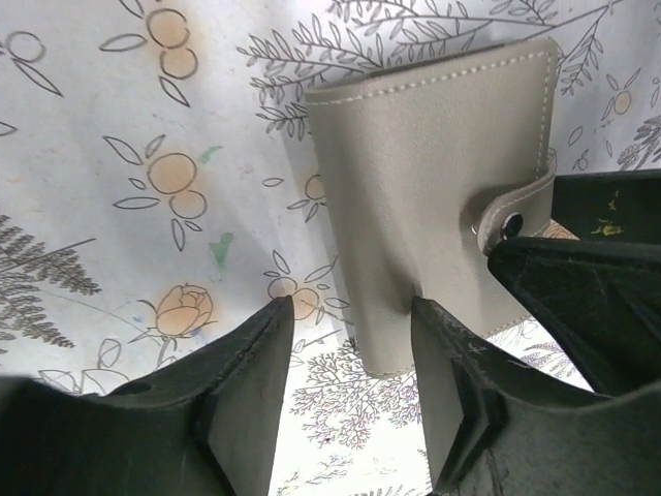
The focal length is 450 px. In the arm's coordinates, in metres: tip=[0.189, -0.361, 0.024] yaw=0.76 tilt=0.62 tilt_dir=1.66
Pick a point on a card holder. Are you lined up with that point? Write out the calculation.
Card holder: at (431, 128)
Going straight down, the gripper lands at: (355, 308)
Offset right in the picture ≈ 0.019 m
Offset up in the picture ≈ 0.059 m
Picture right, in the arm's axes = (cos(yaw), sin(yaw)) = (cos(0.76), sin(0.76)) = (0.725, 0.689)
Picture up, in the arm's axes = (-sin(yaw), cos(yaw)) = (-0.689, 0.725)
Move = offset right × picture right + offset up × picture up = 0.019 × (0.725, 0.689) + 0.059 × (-0.689, 0.725) = (-0.027, 0.056) m
Goal = tip + move = (0.189, -0.361) + (-0.027, 0.056) = (0.162, -0.305) m
Length of the move = √((-0.027)² + 0.056²) = 0.062 m
Lined up (within 0.02 m)? 0.062 ≥ 0.02, so no
